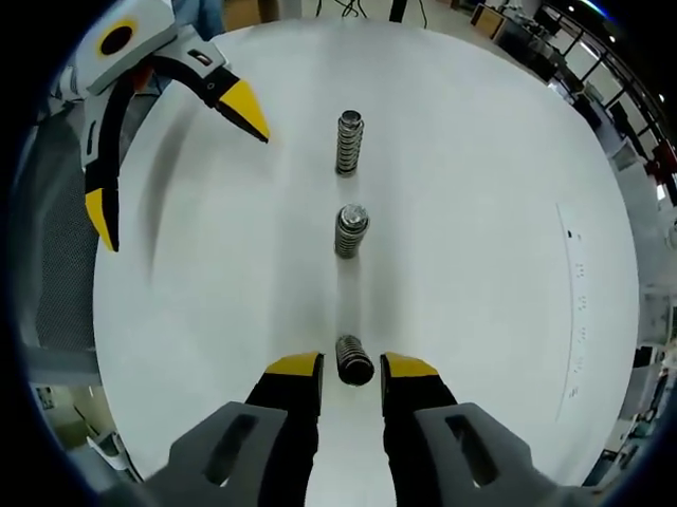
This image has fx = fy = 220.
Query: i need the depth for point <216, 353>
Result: 0.130 m
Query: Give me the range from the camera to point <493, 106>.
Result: 0.209 m
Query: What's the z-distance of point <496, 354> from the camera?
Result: 0.144 m
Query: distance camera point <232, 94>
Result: 0.099 m
